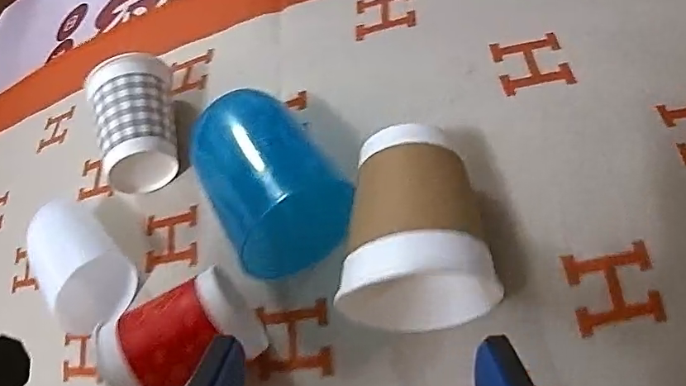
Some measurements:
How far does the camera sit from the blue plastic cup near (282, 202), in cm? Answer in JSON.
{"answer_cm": 23.7}
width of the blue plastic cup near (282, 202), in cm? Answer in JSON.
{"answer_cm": 6.5}
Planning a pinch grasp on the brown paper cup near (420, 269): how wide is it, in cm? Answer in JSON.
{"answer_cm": 6.0}
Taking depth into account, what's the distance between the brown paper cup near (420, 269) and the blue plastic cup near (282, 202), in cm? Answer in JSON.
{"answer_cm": 7.7}
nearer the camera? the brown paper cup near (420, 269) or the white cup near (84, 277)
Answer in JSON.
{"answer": "brown paper cup"}
